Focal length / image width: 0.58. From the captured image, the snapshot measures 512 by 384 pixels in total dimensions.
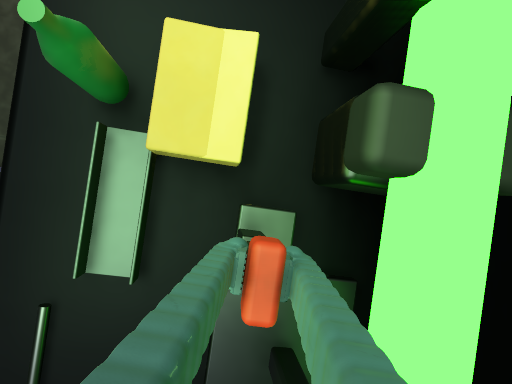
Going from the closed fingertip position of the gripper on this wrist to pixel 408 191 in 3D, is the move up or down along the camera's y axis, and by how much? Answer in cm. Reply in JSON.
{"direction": "up", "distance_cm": 7.4}

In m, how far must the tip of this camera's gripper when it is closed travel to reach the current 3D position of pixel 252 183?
0.206

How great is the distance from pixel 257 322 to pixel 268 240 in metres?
0.065

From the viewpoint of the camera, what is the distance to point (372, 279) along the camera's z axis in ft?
1.661

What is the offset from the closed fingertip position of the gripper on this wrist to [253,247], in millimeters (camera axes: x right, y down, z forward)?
(-8, -29, -50)

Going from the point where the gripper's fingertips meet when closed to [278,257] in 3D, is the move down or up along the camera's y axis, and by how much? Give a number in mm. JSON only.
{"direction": "up", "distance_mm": 21}

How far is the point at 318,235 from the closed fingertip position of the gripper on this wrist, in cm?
22.2

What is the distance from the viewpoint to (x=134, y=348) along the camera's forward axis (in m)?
0.095

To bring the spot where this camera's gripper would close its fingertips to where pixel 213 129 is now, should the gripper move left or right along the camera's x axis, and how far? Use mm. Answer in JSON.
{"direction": "left", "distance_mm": 64}

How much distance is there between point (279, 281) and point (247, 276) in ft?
0.085

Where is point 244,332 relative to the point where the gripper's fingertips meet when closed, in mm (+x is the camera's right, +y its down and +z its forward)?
(-23, 139, 164)

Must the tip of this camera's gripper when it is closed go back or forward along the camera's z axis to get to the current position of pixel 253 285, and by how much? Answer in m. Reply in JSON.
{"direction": "back", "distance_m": 0.053}

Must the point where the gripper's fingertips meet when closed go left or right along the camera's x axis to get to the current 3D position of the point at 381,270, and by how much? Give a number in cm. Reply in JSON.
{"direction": "right", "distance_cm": 12.7}

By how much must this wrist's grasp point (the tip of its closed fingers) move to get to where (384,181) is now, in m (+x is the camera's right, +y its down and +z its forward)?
(0.147, -0.086, 0.066)

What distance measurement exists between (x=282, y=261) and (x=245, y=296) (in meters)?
0.041

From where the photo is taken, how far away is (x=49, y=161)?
0.443 metres

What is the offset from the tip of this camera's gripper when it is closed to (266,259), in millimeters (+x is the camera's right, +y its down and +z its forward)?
(2, -20, -53)

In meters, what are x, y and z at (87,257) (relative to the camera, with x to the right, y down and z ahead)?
(-0.248, 0.096, 0.446)

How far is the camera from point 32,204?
44.1 cm

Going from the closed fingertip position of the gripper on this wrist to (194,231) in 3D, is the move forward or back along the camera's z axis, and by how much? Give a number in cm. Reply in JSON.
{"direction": "forward", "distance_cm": 17.6}
